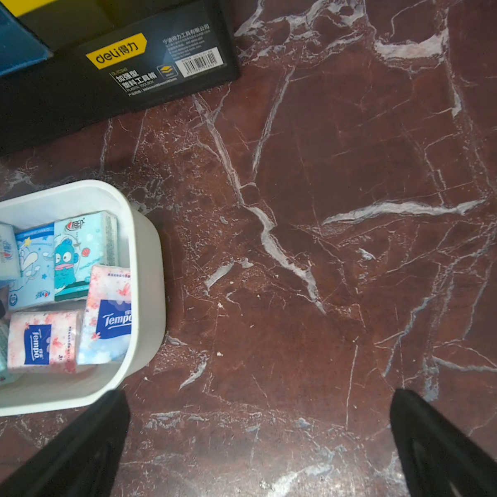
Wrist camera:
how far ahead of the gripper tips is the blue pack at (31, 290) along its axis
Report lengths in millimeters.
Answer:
157
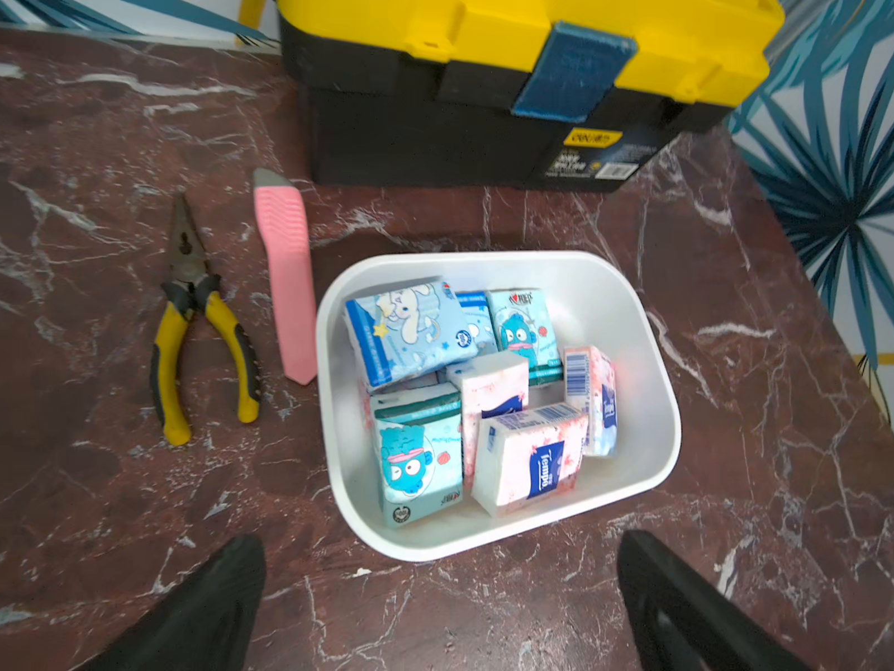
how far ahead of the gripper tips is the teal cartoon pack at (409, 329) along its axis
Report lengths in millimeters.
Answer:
148
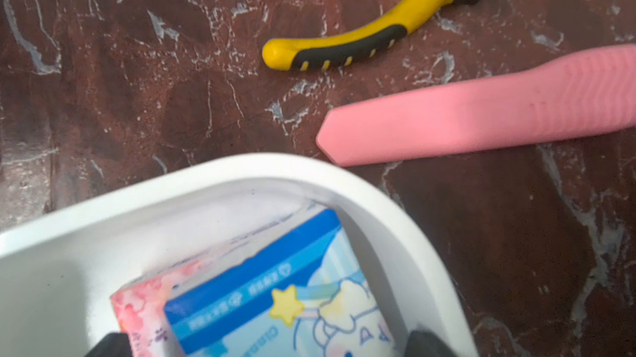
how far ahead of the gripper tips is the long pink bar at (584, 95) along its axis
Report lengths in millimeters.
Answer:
78
